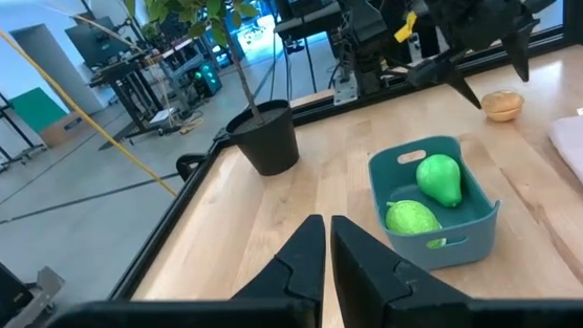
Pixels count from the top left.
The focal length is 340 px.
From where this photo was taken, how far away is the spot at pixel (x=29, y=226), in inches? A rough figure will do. The spot at pixel (x=29, y=226) sits about 128 inches away.
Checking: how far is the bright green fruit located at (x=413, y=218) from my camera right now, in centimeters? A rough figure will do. Somewhere near 32 centimeters.
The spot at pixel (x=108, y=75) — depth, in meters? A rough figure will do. Roughly 4.02 meters.
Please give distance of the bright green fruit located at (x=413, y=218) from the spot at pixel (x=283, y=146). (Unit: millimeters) That's roughly 301 millimeters.
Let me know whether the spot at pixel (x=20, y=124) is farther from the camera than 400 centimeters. yep
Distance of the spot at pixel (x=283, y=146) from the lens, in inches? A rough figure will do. It's roughly 23 inches from the lens.
